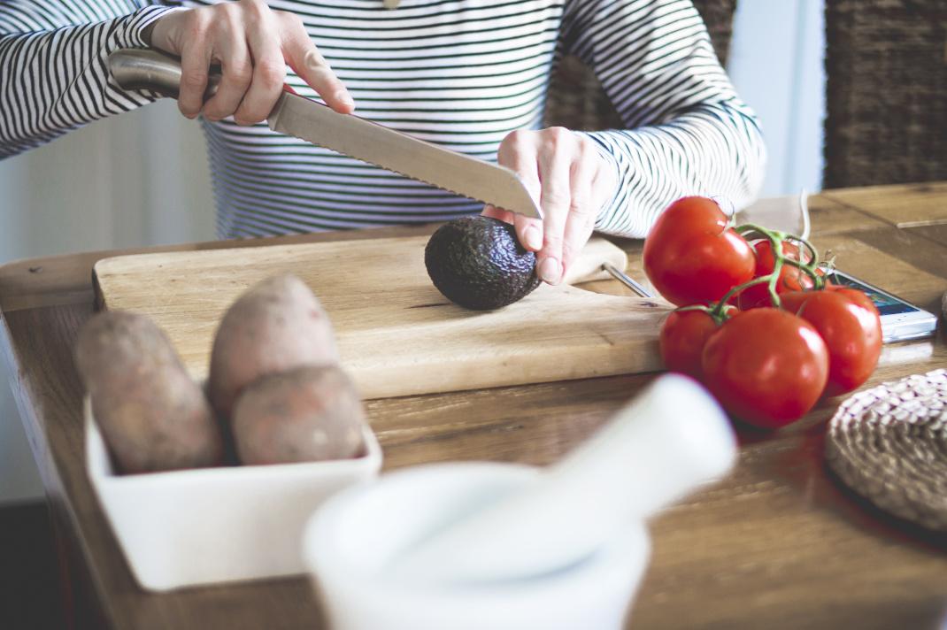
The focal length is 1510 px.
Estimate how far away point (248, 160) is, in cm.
131.7
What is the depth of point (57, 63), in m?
1.147
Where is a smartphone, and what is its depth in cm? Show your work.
Location: (892, 311)
Endpoints: (831, 271), (932, 335)
Span in the image = sqrt((932 - 831)^2 + (335 - 271)^2) = 120 px
True span: about 7.6 cm
Depth = focal length * true span / span in the image = 1510 * 7.6 / 120 = 95.6 cm
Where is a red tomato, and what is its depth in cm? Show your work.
Location: (766, 366)
Endpoints: (703, 357), (827, 376)
Span in the image = sqrt((827 - 703)^2 + (376 - 357)^2) = 125 px
True span: about 6.7 cm
Depth = focal length * true span / span in the image = 1510 * 6.7 / 125 = 80.9 cm
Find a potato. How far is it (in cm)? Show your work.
Location: (144, 396)
Endpoints: (93, 317), (191, 466)
Span in the image = sqrt((191 - 93)^2 + (466 - 317)^2) = 178 px
True span: about 7.7 cm
Depth = focal length * true span / span in the image = 1510 * 7.7 / 178 = 65.3 cm
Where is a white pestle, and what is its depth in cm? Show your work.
Location: (585, 494)
Endpoints: (401, 576), (725, 414)
Span in the image = sqrt((725 - 401)^2 + (576 - 414)^2) = 362 px
True span: about 13.7 cm
Depth = focal length * true span / span in the image = 1510 * 13.7 / 362 = 57.1 cm
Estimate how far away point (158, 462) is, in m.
0.653
